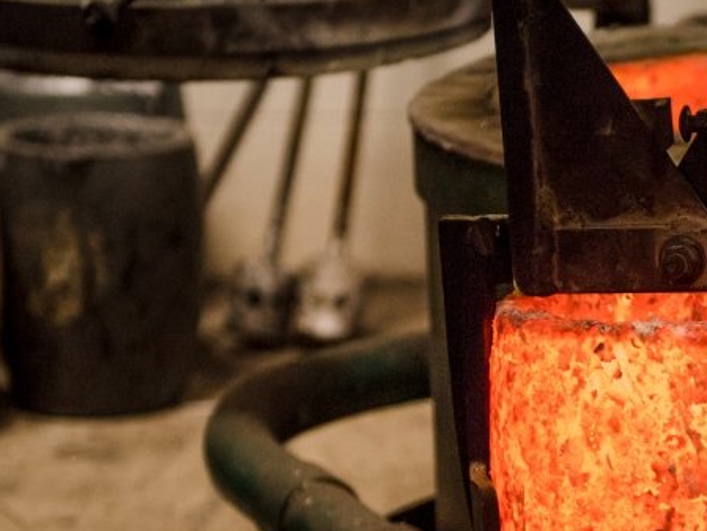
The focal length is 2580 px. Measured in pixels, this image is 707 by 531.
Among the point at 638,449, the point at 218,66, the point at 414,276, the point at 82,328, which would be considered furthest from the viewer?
the point at 414,276

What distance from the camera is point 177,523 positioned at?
4035mm

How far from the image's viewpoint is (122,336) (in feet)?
14.9

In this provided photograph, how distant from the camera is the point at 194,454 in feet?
14.3

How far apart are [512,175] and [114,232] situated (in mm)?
3104

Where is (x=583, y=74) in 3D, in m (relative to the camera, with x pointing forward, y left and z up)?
(1.45, -0.13, 0.11)

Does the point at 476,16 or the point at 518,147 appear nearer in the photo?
the point at 518,147

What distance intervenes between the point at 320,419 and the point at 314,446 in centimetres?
129

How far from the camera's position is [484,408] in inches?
58.9

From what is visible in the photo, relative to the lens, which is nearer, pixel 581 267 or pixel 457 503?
pixel 581 267

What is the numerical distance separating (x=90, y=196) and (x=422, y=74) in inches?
38.0

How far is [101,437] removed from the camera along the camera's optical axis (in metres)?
4.48

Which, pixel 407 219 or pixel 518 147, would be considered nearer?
pixel 518 147

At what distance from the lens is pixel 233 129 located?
5.03m

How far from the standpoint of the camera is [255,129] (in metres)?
5.30

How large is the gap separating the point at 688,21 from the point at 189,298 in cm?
155

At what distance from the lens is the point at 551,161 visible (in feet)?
4.75

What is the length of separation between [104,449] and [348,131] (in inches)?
38.4

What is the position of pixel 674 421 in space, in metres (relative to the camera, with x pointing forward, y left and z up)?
(1.34, -0.17, -0.08)

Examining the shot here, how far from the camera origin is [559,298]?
1.47 m

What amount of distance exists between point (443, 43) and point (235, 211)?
2.65 m

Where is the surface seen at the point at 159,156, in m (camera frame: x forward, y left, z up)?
(4.50, 0.33, 0.18)

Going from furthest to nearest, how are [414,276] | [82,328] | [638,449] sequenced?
[414,276], [82,328], [638,449]
